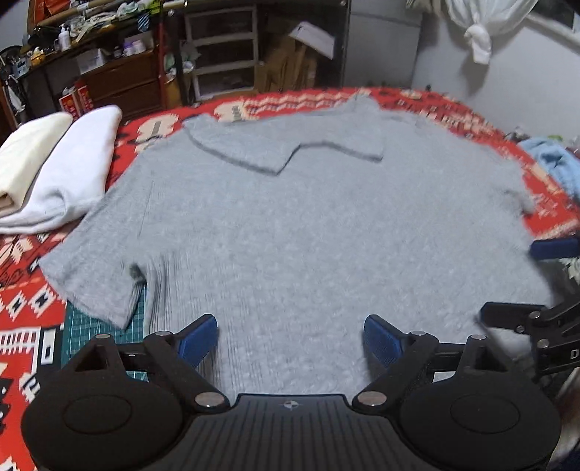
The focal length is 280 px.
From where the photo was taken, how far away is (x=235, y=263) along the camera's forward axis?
20.1cm

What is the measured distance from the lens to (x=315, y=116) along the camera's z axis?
36.0 centimetres

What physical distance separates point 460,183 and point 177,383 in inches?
12.97

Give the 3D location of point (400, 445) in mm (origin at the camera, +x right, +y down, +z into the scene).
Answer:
(23, 43, 41)

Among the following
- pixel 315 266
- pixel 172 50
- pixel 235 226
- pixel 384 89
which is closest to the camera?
pixel 315 266

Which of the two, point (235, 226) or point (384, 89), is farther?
point (384, 89)

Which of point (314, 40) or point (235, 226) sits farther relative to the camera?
point (314, 40)

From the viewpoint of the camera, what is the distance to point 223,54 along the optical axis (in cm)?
154.0

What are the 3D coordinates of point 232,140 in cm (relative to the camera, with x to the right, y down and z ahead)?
(-6.9, -11.7, 31.9)

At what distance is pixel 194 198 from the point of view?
9.93 inches

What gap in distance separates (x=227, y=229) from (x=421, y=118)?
1.202 feet

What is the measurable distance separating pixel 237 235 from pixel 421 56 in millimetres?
1991

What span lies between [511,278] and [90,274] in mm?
371

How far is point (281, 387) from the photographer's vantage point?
0.143m

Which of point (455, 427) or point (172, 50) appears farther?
point (172, 50)

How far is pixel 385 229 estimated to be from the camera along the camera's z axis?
0.225 metres

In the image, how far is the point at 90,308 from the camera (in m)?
0.167

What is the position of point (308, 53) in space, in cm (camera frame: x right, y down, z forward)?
(10.7, -111.6, 141.8)

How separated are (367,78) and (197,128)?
5.222ft

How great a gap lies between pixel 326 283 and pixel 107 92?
187.0 centimetres

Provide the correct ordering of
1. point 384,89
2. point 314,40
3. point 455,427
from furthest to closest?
point 314,40 → point 384,89 → point 455,427

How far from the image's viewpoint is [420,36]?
4.458ft

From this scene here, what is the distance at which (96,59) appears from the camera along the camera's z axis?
1.119 metres
